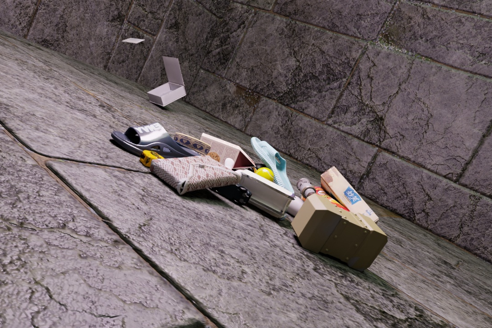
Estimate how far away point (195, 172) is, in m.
0.921
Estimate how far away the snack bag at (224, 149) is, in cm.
144.5
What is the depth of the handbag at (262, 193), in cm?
110.2
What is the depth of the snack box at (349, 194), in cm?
131.0
